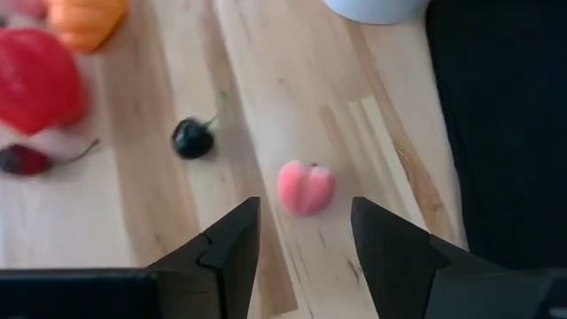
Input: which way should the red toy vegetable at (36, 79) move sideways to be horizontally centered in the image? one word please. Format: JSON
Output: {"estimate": "right"}
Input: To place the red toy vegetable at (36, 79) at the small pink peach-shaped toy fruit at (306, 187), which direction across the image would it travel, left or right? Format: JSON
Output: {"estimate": "right"}
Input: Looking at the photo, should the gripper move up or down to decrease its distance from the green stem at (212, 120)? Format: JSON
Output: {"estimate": "up"}
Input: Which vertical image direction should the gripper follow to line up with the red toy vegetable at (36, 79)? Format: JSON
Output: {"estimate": "up"}
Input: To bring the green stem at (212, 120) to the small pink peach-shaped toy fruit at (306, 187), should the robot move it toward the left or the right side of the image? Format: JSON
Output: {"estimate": "right"}
